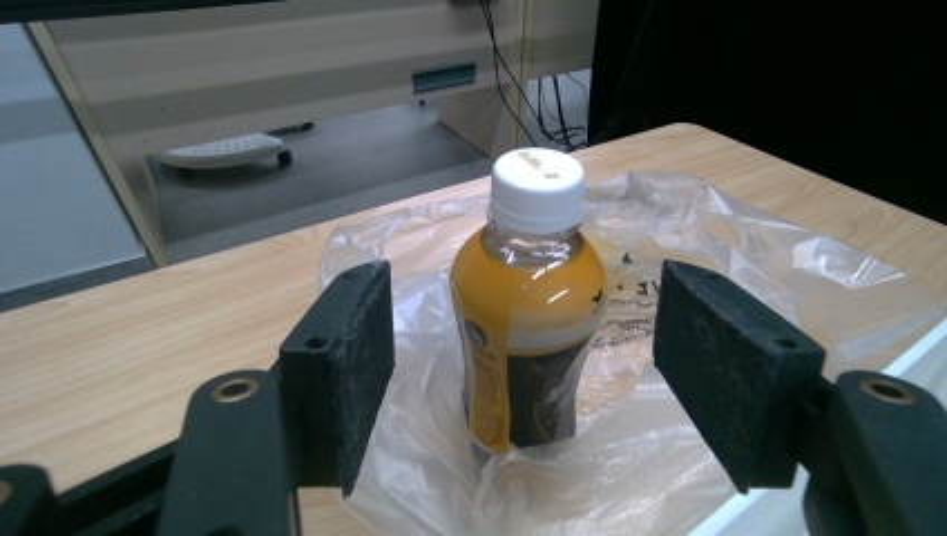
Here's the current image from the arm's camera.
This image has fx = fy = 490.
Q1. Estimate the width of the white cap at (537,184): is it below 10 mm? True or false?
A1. False

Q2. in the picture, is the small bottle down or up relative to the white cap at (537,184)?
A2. Down

